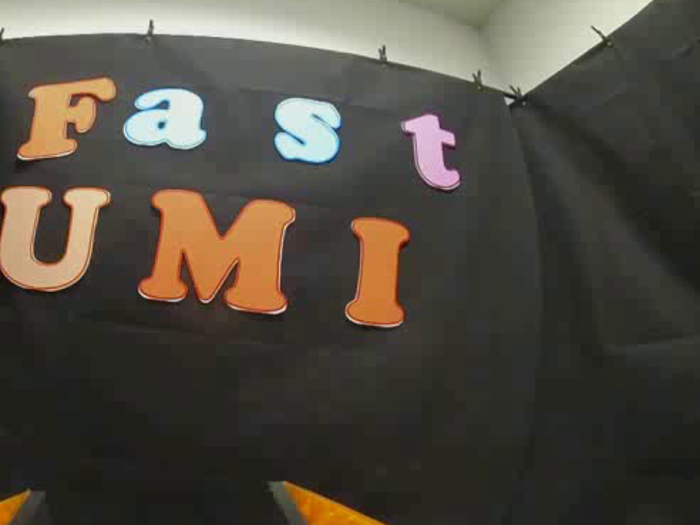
Checking point (x=57, y=145) against point (x=529, y=177), the one with less depth is point (x=57, y=145).
The estimated depth of point (x=61, y=96) from the camera is 1.20 m.
In camera coordinates, the black cloth wall at pixel (x=219, y=416) has a depth of 1.07 m.
The distance between the camera and point (x=279, y=91) comes out to 1.35 m.
Looking through the camera, point (x=185, y=138) is about 1.23 m away.
The segment joining point (x=416, y=249) and the black cloth wall at pixel (x=219, y=416) has a length of 0.72 m.
Between point (x=61, y=96) and point (x=529, y=177), the distance is 1.57 m.
The real-world distance between point (x=279, y=91) and point (x=57, y=145) is approximately 0.71 m.
